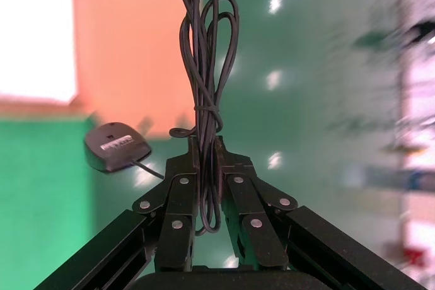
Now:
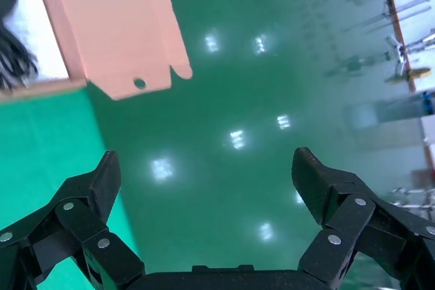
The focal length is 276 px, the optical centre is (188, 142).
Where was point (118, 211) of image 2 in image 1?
hidden
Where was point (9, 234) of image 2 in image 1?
on the gripper
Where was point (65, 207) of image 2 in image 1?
on the gripper
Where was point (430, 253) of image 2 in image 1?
on the gripper
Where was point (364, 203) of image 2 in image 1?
on the gripper
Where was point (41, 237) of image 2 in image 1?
on the gripper
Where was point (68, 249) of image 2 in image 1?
on the gripper
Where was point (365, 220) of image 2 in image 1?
on the gripper
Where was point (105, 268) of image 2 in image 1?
on the gripper
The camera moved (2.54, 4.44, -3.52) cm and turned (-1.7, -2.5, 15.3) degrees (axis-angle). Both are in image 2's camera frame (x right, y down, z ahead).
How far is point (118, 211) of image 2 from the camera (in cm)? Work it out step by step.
Match in image 1: hidden, so can't triangulate
Depth ~ 50.4 cm
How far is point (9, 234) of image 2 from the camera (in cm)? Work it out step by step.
Match in image 1: it moves with the camera, so can't triangulate
Depth ~ 8.9 cm
